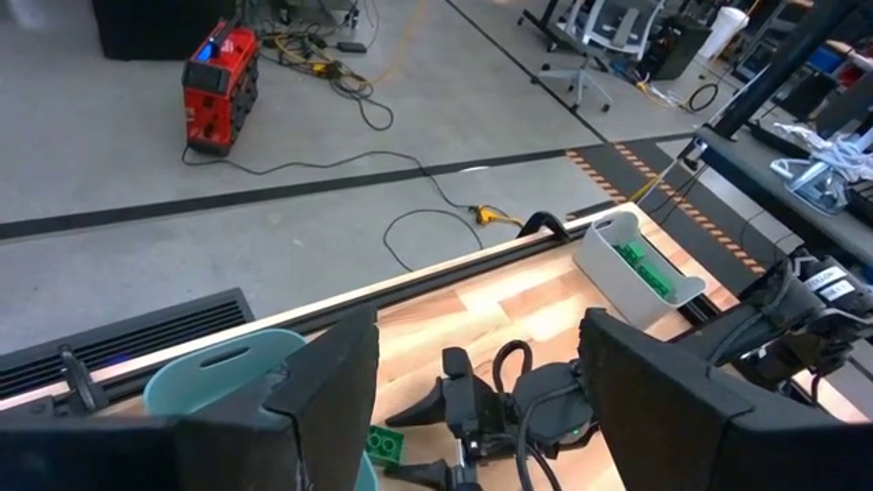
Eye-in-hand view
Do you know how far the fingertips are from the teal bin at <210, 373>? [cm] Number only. 41.2
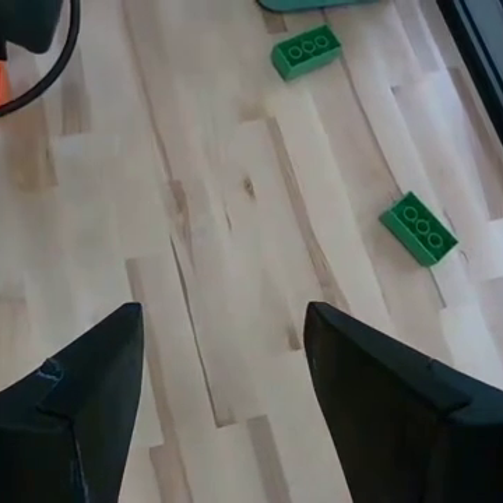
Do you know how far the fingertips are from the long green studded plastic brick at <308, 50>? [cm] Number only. 41.7
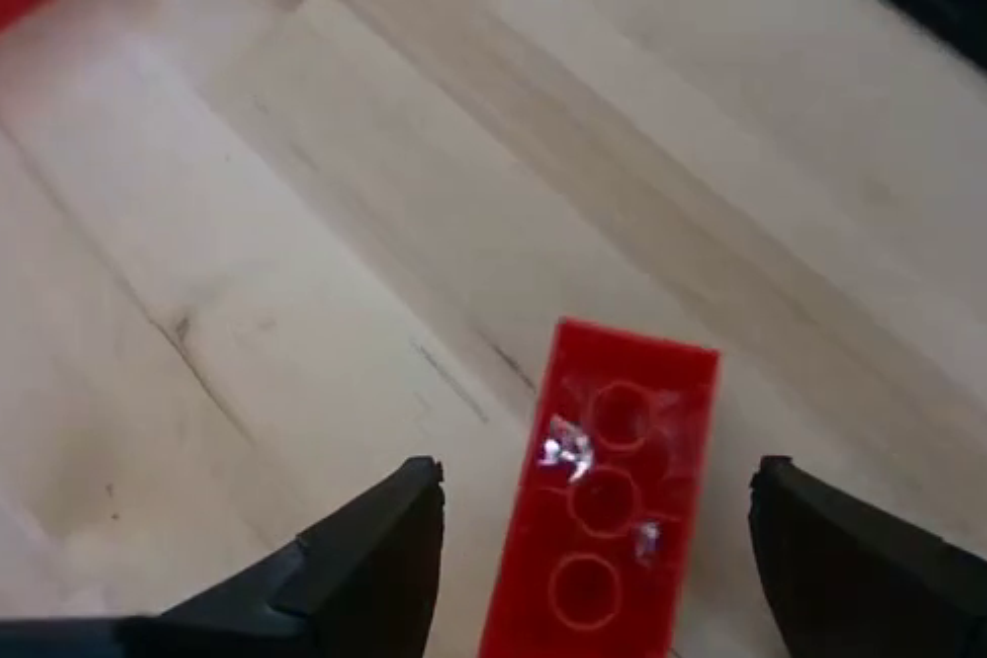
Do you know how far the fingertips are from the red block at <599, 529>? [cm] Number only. 1.3
